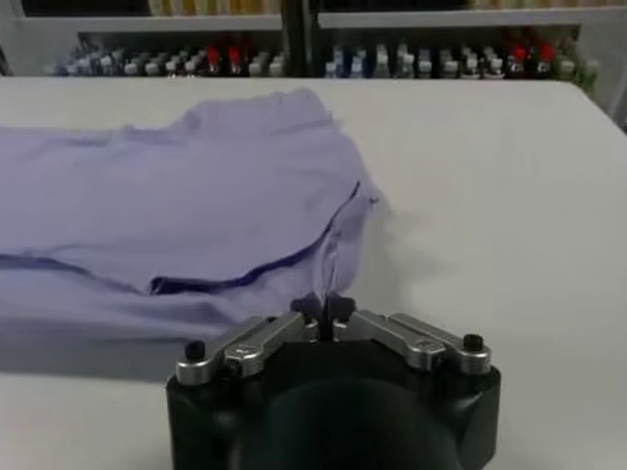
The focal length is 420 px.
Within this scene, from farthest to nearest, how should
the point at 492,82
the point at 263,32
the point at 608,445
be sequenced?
the point at 263,32, the point at 492,82, the point at 608,445

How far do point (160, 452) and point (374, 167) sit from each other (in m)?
0.28

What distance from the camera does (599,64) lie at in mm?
1315

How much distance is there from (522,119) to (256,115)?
0.29 meters

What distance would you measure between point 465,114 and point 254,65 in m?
1.07

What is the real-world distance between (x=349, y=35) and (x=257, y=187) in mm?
1319

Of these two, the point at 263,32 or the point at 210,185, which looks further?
the point at 263,32

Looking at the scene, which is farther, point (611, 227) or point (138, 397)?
point (611, 227)

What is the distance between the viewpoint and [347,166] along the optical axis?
357 millimetres

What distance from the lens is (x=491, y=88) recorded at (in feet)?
1.75

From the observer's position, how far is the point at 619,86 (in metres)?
1.12

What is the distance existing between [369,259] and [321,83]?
35.4 cm

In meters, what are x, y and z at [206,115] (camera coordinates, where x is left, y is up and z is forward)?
(0.112, 0.126, 0.451)

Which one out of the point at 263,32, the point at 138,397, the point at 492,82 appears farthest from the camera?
the point at 263,32

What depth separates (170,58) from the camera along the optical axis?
4.936ft

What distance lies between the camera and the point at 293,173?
1.162 feet

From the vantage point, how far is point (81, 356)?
0.25m

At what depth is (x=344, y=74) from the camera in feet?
4.50

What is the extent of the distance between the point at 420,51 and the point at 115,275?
1397 millimetres

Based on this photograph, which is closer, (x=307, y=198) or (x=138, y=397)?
(x=138, y=397)

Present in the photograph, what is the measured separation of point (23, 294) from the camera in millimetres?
270

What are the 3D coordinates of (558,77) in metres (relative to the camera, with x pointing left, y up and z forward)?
(-0.766, 0.492, 1.277)

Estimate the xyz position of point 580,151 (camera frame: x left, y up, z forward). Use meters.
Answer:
(-0.261, 0.082, 0.399)
